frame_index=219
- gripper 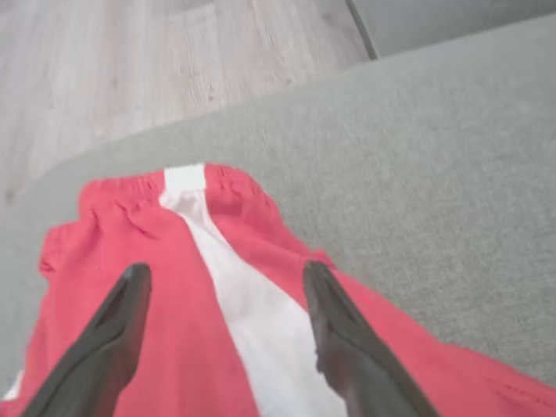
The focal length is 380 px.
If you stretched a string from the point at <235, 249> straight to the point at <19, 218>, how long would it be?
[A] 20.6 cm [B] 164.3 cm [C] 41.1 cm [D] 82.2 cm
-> [A]
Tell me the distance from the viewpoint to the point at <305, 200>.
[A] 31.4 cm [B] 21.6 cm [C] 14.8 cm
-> [B]
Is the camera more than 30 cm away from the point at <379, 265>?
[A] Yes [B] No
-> [B]
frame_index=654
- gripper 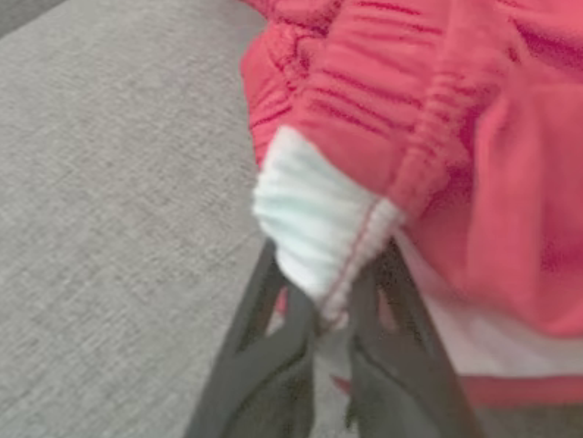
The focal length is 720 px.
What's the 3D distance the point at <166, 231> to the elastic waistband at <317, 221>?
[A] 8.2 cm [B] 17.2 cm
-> [A]
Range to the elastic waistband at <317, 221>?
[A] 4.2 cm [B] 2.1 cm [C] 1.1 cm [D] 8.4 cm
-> [D]
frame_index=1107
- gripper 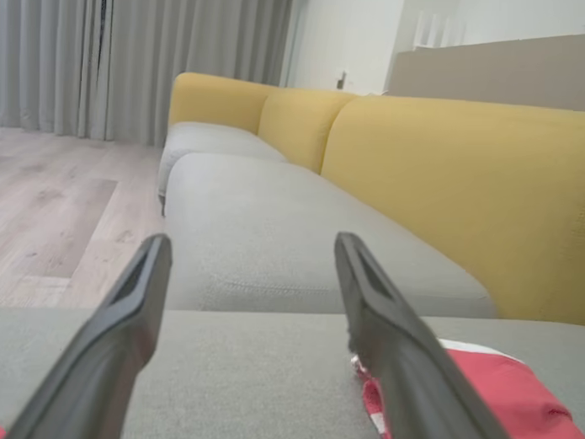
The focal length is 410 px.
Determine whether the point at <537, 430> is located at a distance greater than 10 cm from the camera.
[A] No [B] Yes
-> [B]
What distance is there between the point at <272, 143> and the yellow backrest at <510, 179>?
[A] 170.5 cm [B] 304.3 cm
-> [A]
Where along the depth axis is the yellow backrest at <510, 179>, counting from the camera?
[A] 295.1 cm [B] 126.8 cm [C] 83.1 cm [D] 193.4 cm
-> [C]
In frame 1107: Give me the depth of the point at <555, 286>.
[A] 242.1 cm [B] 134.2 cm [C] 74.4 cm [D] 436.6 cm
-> [C]
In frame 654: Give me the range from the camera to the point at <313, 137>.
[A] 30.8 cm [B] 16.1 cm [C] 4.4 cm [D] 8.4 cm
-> [D]
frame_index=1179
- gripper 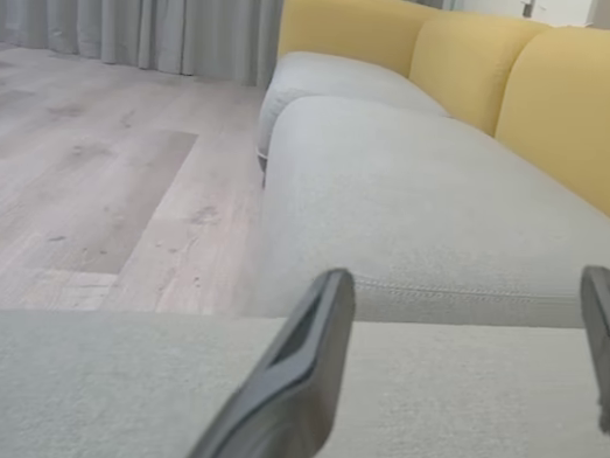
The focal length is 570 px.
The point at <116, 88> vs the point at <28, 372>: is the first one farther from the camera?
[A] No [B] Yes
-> [B]
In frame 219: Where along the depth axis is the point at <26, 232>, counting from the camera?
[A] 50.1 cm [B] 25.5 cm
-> [B]
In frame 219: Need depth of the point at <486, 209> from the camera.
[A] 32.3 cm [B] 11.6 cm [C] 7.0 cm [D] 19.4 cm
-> [D]
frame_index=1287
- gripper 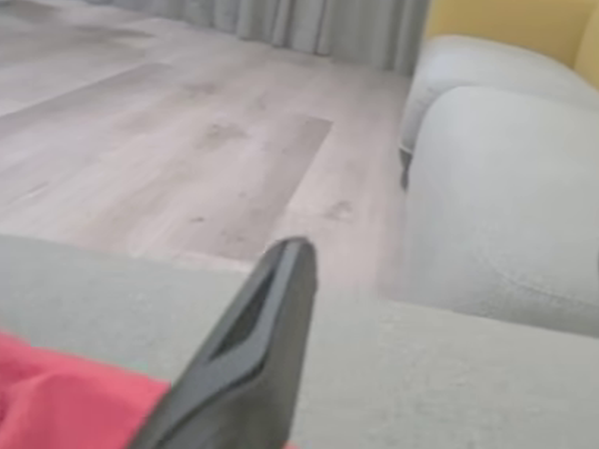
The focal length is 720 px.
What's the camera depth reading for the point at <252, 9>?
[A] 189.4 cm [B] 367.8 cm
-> [B]
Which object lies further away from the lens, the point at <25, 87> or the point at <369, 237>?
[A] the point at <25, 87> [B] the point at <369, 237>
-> [A]
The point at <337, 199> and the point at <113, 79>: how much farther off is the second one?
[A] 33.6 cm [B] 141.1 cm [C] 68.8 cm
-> [C]
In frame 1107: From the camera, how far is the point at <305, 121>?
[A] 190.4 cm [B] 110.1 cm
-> [A]
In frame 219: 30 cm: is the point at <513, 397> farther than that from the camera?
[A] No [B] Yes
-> [A]
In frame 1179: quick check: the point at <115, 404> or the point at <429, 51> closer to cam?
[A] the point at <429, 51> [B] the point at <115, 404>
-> [B]
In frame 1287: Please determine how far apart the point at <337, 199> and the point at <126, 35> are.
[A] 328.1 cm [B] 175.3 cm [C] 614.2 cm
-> [B]
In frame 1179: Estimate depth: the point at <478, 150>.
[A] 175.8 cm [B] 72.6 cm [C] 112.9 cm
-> [C]
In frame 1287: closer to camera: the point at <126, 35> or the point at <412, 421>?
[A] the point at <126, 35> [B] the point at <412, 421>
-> [B]
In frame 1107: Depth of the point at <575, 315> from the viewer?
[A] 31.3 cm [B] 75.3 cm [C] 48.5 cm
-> [B]
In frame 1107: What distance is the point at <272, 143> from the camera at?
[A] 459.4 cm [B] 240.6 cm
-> [B]
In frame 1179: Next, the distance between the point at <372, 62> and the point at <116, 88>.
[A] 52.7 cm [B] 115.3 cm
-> [B]
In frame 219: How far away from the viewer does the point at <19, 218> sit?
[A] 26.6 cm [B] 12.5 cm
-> [A]
